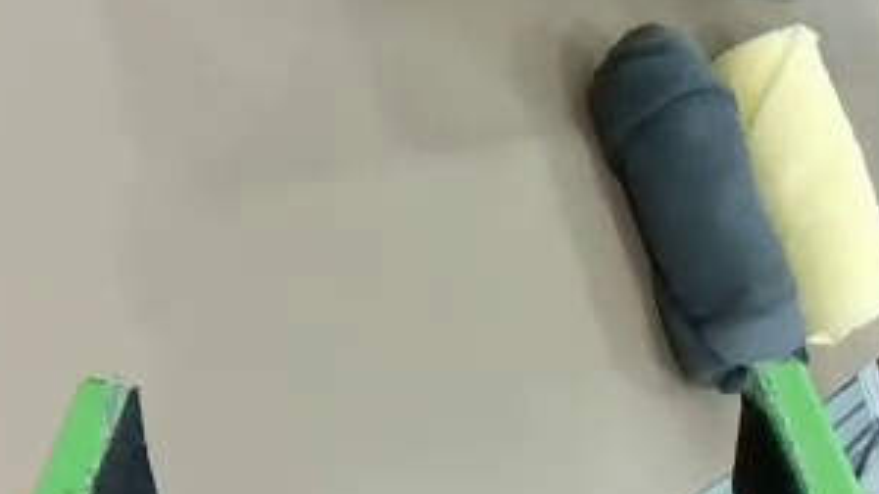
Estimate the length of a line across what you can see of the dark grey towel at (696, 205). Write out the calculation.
Actual size ≈ 7.0 cm
Edge pixels: (638, 226), (755, 186)
Size in pixels = √((755 - 638)² + (226 - 186)²) = 124 px
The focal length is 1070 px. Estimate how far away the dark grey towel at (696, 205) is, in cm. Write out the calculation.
Depth = focal length × actual size / size in pixels = 1070 × 7.0 / 124 = 60.4 cm
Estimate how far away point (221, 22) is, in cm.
44.6
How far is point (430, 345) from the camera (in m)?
0.463
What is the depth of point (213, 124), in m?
0.425
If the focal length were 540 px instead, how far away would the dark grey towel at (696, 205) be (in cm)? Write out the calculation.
Depth = focal length × actual size / size in pixels = 540 × 7.0 / 124 = 30.5 cm
